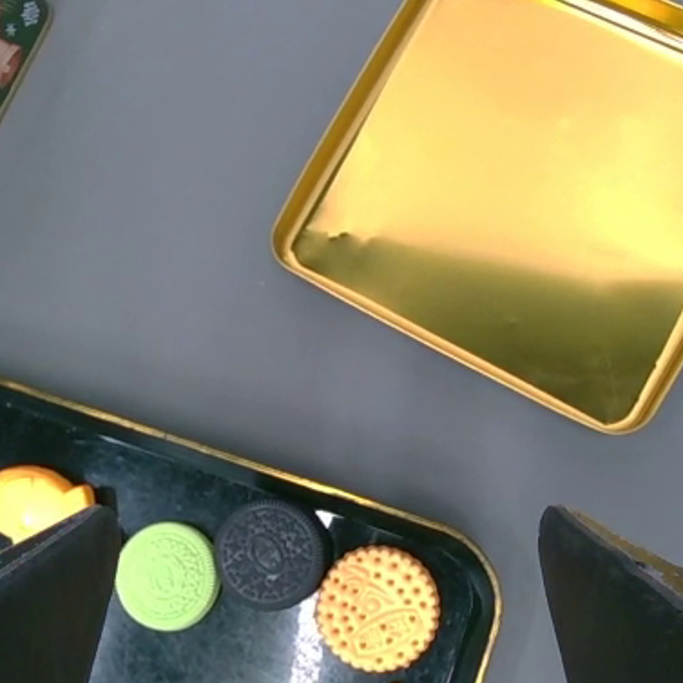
The breadth of the round orange cookie seen at (377, 609) is about five centimetres.
The camera depth at the green disc seen at (165, 582) is twenty-nine centimetres.
Measured from the camera, the round orange cookie seen at (377, 609) is twenty-eight centimetres away.
